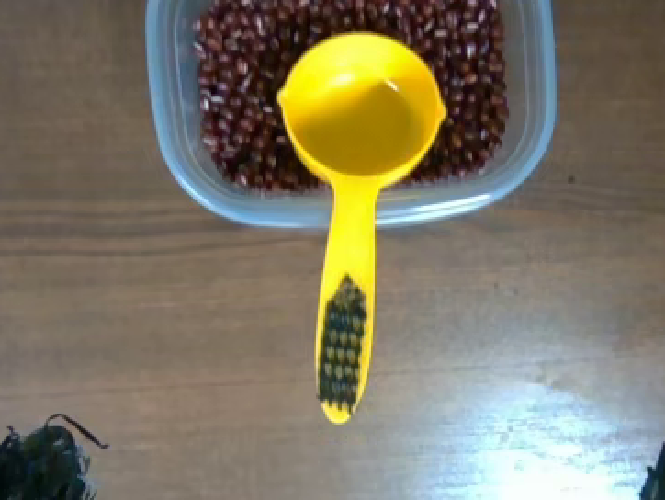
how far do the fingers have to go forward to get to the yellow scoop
17.9 centimetres
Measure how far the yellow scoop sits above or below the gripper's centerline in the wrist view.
up by 2.1 centimetres
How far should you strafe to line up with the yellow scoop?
left by 0.5 centimetres
